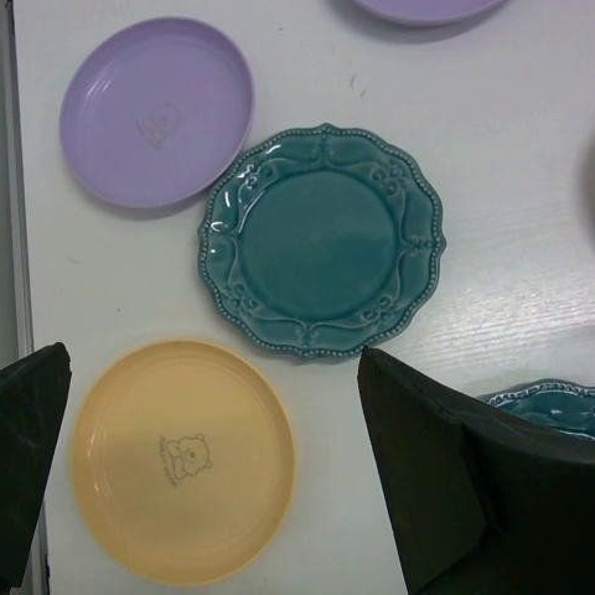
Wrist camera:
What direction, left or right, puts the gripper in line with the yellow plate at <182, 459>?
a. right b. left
b.
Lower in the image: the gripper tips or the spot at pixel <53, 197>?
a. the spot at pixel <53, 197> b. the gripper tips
b.
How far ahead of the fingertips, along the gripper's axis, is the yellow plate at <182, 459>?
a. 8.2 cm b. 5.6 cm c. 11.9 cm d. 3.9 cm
a.
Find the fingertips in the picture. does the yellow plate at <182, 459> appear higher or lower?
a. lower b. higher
a.
